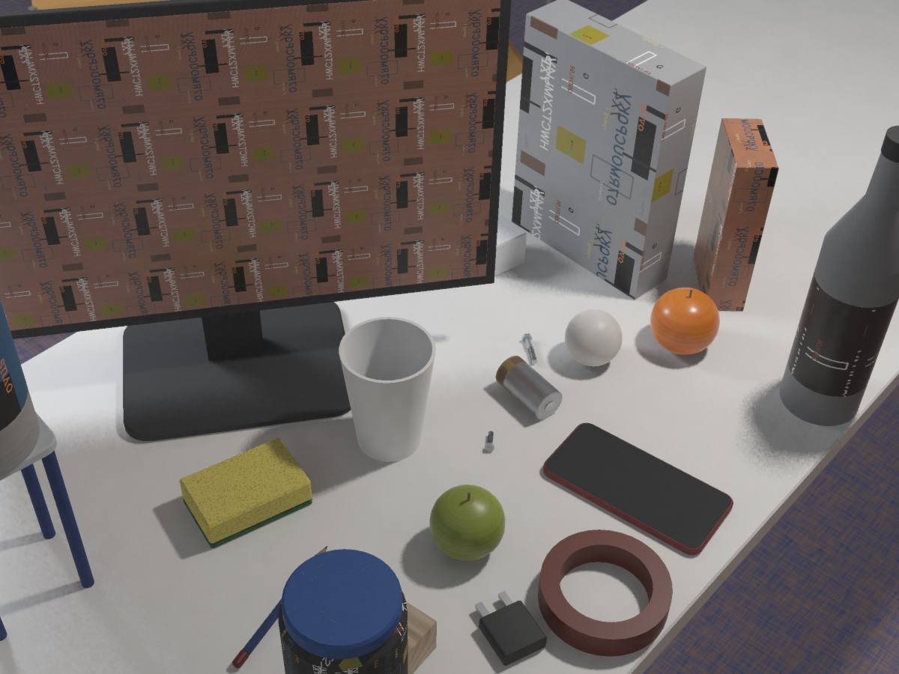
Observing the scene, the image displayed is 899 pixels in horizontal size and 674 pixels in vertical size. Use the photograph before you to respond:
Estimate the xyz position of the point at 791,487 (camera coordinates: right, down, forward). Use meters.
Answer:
(0.310, 0.137, 1.069)

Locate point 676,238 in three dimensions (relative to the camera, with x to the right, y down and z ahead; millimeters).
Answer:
(257, -112, 1338)

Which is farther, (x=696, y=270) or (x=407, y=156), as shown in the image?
(x=696, y=270)

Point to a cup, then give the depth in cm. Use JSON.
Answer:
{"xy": [388, 402], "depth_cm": 101.6}

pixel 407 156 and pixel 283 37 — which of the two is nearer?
pixel 283 37

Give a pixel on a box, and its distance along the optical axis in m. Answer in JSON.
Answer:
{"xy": [735, 211], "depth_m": 1.159}

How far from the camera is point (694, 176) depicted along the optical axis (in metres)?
1.43

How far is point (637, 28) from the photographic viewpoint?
66.98 inches

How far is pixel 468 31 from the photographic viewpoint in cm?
96.5

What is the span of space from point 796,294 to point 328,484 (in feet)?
1.82

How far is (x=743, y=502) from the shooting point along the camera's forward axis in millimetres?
1055

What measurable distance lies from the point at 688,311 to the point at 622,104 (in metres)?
0.21

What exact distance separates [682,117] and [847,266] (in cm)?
22.4

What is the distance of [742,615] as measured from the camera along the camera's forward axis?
6.082 ft

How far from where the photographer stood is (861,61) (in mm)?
1646

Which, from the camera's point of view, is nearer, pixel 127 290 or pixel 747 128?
pixel 127 290

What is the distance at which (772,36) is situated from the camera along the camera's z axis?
1.69 metres

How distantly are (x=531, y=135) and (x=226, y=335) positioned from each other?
0.39 meters

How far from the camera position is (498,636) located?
36.67 inches
